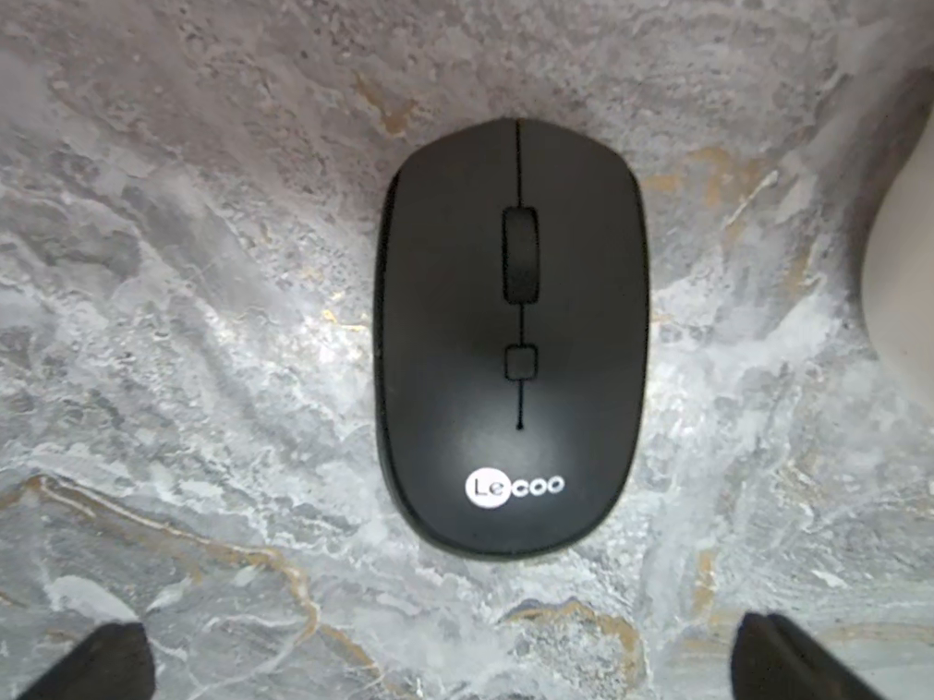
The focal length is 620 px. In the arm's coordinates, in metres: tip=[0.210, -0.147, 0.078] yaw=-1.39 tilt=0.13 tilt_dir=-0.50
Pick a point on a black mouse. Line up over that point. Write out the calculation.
Black mouse: pixel (508, 315)
Spot straight below the gripper: (426, 484)
Gap right in the picture ≈ 0.017 m
Gap up in the picture ≈ 0.032 m
Picture right, in the arm's axes = (cos(yaw), sin(yaw)) = (cos(-1.39), sin(-1.39)) = (0.180, -0.984)
Picture up, in the arm's axes = (-sin(yaw), cos(yaw)) = (0.984, 0.180)
Move = gap right · picture right + gap up · picture up = 0.017 · (0.180, -0.984) + 0.032 · (0.984, 0.180) = (0.035, -0.011) m
New position = tip + move = (0.210, -0.147) + (0.035, -0.011) = (0.245, -0.158) m
Length of the move = √(0.035² + (-0.011)²) = 0.037 m
Lined up already (within 0.02 m)? 0.037 ≥ 0.02, so no
